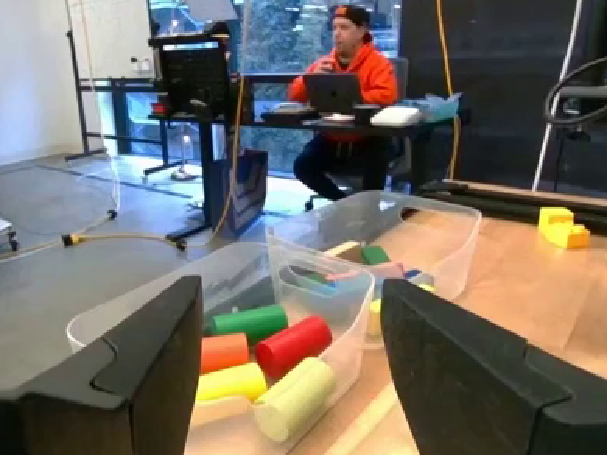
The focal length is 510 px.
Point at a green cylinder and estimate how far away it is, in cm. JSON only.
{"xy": [259, 321], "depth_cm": 41.1}
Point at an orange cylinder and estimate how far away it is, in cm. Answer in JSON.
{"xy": [224, 348], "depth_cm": 37.8}
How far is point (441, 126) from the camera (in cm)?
226.0
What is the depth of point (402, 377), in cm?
9.3
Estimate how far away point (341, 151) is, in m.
2.497
